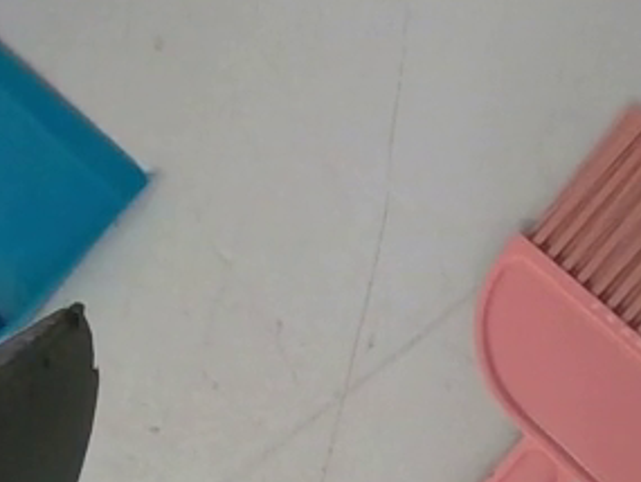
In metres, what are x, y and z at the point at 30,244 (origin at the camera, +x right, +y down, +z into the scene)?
(-0.126, 0.001, 0.433)

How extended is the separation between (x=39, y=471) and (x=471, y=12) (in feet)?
0.928

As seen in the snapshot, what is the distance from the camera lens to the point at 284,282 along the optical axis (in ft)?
1.271

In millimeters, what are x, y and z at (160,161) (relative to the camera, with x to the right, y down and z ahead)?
(-66, -34, 413)

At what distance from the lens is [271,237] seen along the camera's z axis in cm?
39.1

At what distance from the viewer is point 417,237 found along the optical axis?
1.207ft

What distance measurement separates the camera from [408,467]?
0.362 metres

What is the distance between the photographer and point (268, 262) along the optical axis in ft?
1.281

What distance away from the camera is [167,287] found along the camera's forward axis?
16.05 inches

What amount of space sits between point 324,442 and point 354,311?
51 mm

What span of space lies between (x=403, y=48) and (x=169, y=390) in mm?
167

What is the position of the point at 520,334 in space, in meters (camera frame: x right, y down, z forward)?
(0.073, 0.034, 0.349)

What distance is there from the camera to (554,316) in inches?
13.55

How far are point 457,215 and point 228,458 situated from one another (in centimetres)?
13.3

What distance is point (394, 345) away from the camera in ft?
1.207

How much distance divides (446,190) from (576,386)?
0.284 ft

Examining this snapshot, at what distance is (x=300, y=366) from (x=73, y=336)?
248mm

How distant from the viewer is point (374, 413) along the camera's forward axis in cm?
36.9
